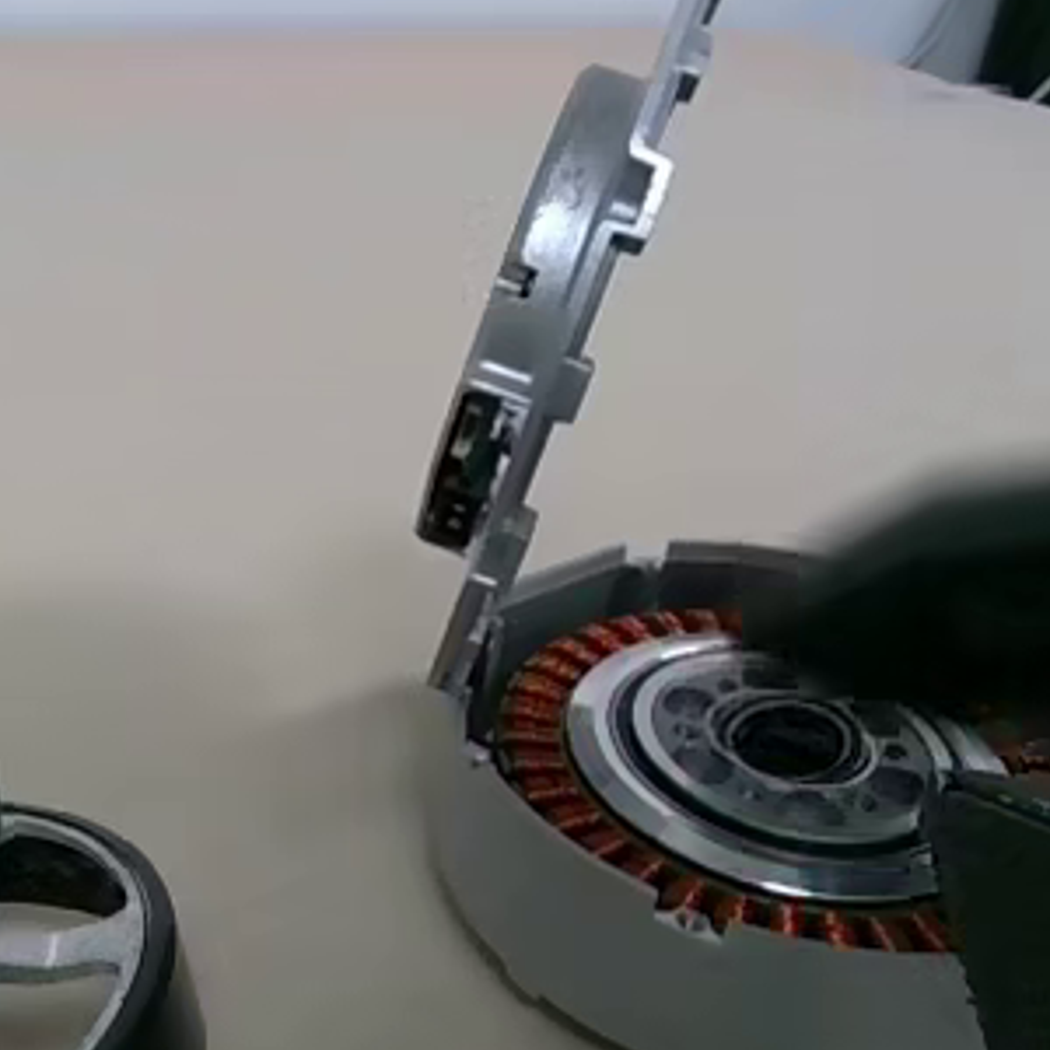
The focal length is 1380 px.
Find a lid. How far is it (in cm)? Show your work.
Position in the image: (603, 173)
Opposite edges: (503, 266), (601, 304)
Size in the image = √((601 - 503)² + (304 - 266)²) = 105 px
Real size ≈ 1.1 cm
Distance = focal length · real size / size in the image = 1380 · 1.1 / 105 = 14.5 cm
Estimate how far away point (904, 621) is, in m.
0.16
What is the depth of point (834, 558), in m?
0.17
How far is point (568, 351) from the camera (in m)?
0.14
